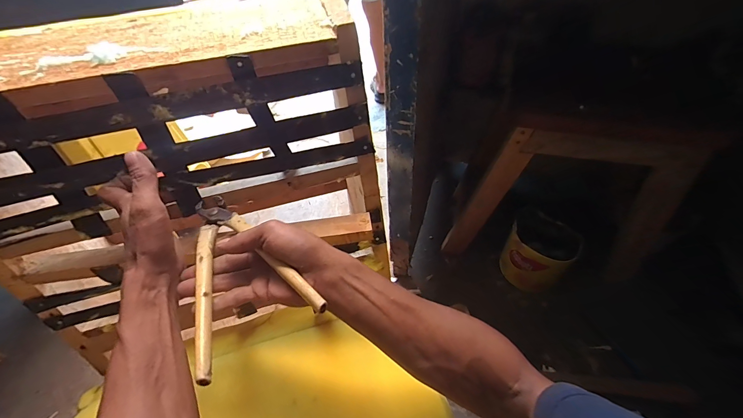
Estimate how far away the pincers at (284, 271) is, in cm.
35.0
